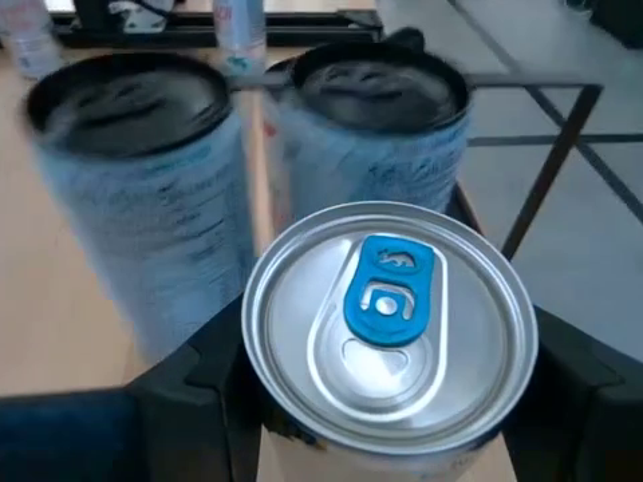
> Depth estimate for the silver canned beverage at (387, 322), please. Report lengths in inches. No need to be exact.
3
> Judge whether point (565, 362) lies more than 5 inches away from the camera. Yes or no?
No.
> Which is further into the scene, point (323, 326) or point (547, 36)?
point (547, 36)
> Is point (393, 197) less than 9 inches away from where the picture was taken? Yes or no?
Yes.
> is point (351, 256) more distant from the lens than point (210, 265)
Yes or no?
No.
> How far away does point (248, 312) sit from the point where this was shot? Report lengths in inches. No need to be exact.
3
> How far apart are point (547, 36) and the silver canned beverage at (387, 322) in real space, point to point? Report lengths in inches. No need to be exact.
131
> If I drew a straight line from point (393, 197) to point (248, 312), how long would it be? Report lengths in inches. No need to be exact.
2
